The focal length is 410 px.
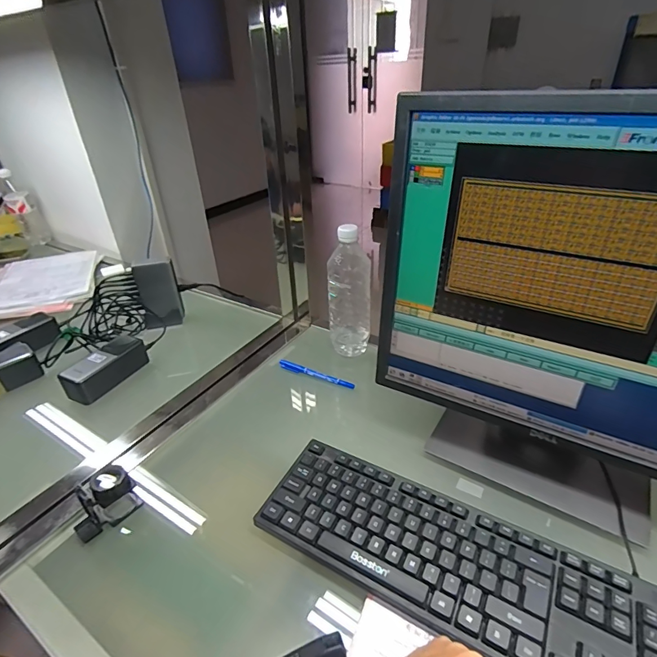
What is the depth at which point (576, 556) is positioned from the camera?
1.276 ft

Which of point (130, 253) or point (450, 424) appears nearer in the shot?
point (450, 424)

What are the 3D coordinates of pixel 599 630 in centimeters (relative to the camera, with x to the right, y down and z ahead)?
(22.8, 25.5, 34.2)

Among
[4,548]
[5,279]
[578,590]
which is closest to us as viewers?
[578,590]

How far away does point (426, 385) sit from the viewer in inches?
19.68

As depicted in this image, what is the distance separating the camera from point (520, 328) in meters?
0.41

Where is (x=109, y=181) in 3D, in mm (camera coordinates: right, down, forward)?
(-592, -397, 1097)

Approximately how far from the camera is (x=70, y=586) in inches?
16.65

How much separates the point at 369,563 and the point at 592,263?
1.146 feet

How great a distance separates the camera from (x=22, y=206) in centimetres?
123.9

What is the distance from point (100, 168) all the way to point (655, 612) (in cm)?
132.0

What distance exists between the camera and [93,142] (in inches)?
40.82

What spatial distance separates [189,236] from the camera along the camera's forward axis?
129.4 cm

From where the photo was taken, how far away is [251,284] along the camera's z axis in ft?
5.06

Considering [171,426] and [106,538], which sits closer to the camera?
[106,538]

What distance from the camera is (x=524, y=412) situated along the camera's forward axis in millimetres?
451

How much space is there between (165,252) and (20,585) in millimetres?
924

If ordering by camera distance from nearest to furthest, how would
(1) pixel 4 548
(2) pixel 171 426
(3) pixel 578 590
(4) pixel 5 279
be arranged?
(3) pixel 578 590, (1) pixel 4 548, (2) pixel 171 426, (4) pixel 5 279

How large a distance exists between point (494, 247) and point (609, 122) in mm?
127

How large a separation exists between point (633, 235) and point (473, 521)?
12.21 inches

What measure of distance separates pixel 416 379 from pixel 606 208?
0.869ft

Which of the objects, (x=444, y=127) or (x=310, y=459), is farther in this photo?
(x=310, y=459)

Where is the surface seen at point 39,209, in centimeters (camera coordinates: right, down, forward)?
(-91.6, -37.8, 128.6)
